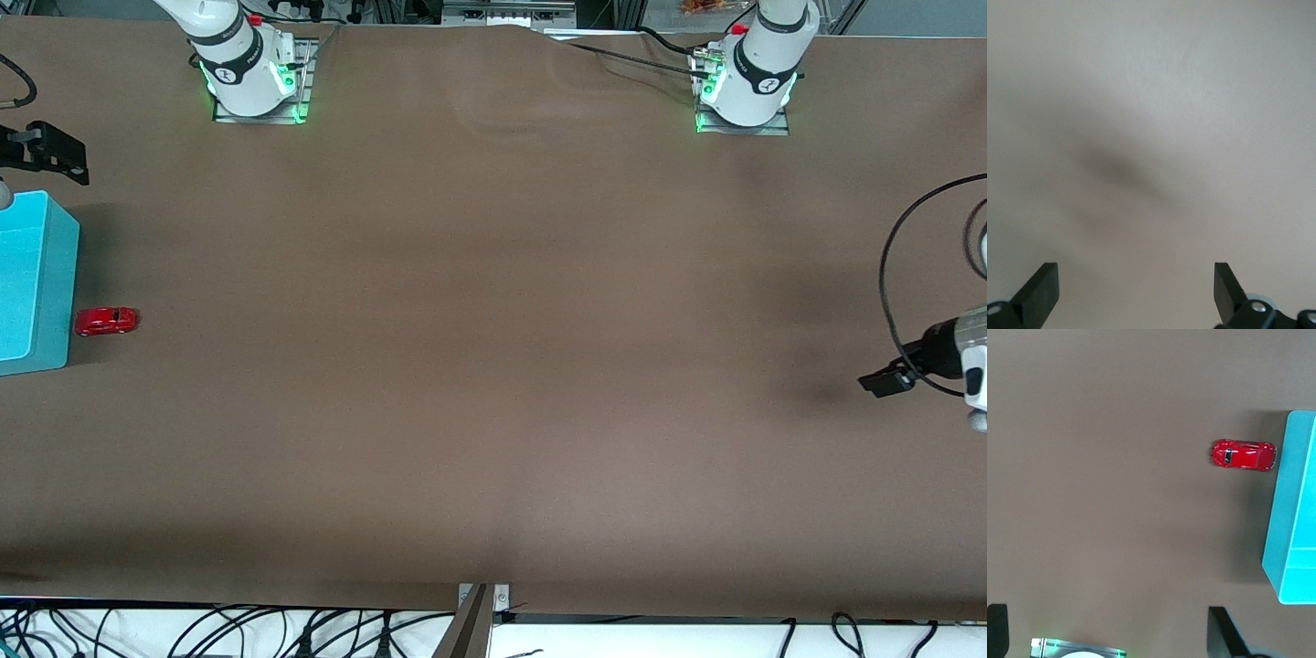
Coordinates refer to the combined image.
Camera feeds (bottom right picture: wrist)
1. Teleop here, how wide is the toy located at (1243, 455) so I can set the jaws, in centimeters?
4.7 centimeters.
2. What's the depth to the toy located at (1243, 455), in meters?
0.562 meters.
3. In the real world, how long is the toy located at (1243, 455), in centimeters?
10.9 centimeters.
